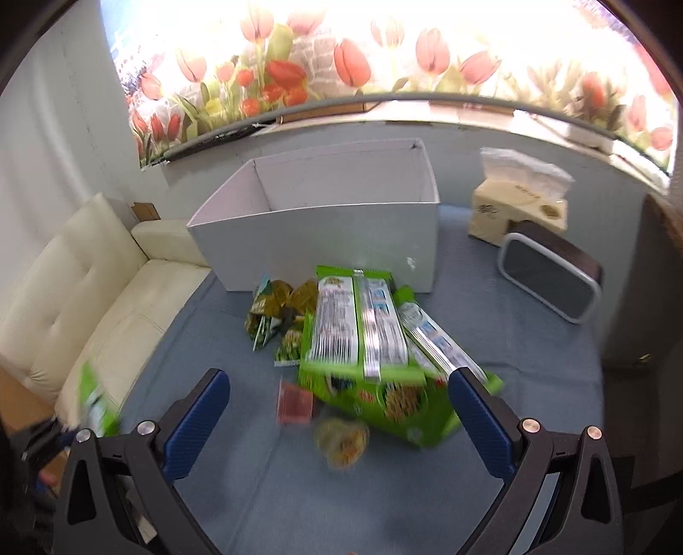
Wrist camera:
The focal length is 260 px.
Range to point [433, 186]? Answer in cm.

About 22.0cm.

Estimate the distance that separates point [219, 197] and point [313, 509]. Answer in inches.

About 15.5in.

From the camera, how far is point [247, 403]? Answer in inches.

About 9.5in.

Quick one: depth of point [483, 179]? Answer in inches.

About 16.3in.

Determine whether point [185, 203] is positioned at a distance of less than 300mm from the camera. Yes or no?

No.

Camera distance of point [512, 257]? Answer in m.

About 0.256m.

